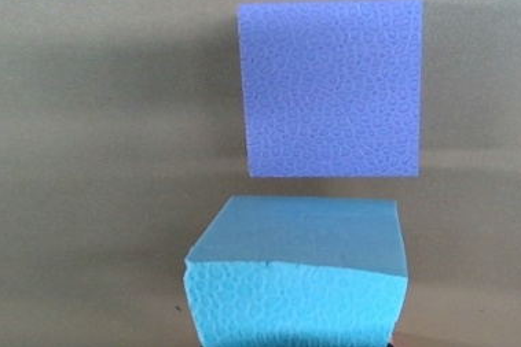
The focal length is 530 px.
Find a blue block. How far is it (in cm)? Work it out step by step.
Position in the image: (296, 280)
Opposite edges: (195, 320), (391, 330)
Span in the image = sqrt((391 - 195)^2 + (330 - 320)^2) = 196 px
Actual span ≈ 5.3 cm
Distance from the camera = focal length * actual span / span in the image = 530 * 5.3 / 196 = 14.3 cm
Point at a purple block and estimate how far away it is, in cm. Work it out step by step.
Position in the image: (330, 67)
Opposite edges: (244, 88), (419, 88)
Span in the image = 419 - 244 = 175 px
Actual span ≈ 5.9 cm
Distance from the camera = focal length * actual span / span in the image = 530 * 5.9 / 175 = 17.9 cm
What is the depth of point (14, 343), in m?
0.300
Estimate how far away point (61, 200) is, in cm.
26.9
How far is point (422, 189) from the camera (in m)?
0.255
